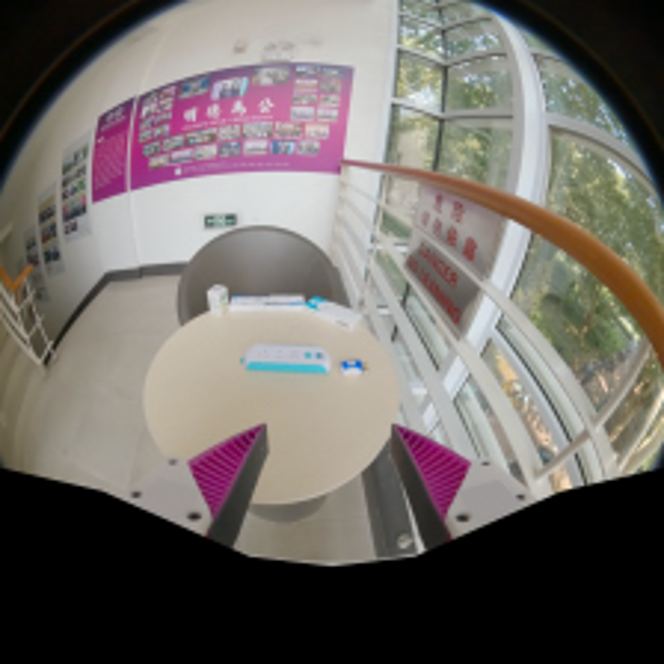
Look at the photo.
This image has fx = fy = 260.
Of the spot at pixel 134,455 and the spot at pixel 523,253, the lower depth value goes to the spot at pixel 134,455.
Measured point to point, the spot at pixel 134,455 and the spot at pixel 369,244 are 261 cm apart.
The spot at pixel 523,253 lies at a distance from the spot at pixel 120,404 of about 267 cm.
Along the camera's viewing axis, the spot at pixel 333,428 is 47 cm out.
Of the spot at pixel 434,191 and the spot at pixel 369,244, the more remote from the camera is the spot at pixel 369,244.
In camera coordinates, the spot at pixel 185,220 has a depth of 208 cm.
